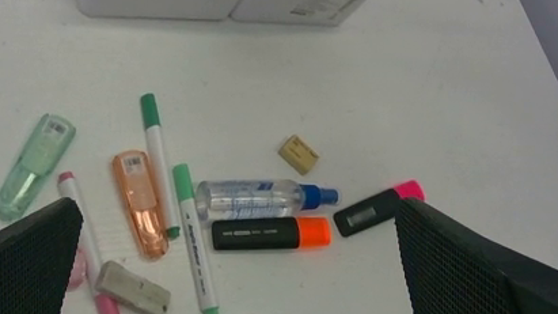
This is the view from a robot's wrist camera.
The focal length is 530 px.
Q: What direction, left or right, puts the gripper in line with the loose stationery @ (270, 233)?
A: right
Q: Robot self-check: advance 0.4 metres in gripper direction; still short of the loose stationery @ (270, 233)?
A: nope
